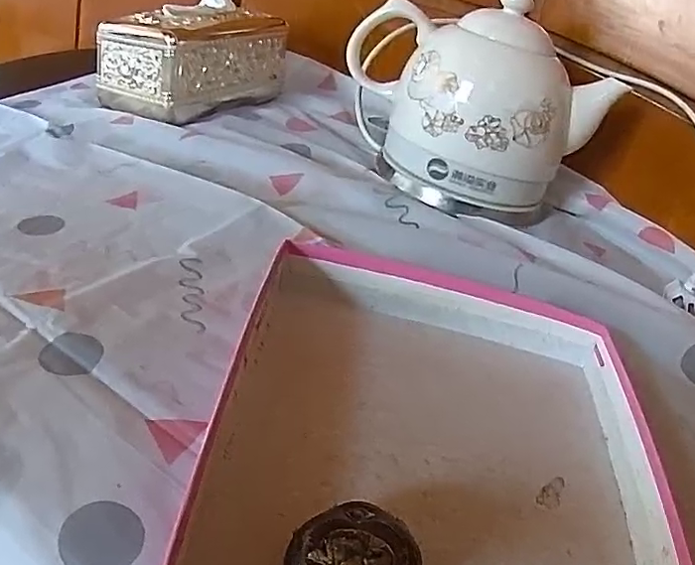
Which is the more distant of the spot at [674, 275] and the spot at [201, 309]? The spot at [674, 275].
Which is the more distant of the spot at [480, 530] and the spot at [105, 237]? The spot at [105, 237].
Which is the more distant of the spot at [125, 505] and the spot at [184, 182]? The spot at [184, 182].
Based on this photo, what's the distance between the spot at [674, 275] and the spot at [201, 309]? About 43.6cm.
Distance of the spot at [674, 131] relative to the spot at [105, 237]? About 49.8cm.
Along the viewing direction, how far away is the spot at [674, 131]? About 51.7cm.
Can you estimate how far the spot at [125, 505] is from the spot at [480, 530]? About 13.6cm.
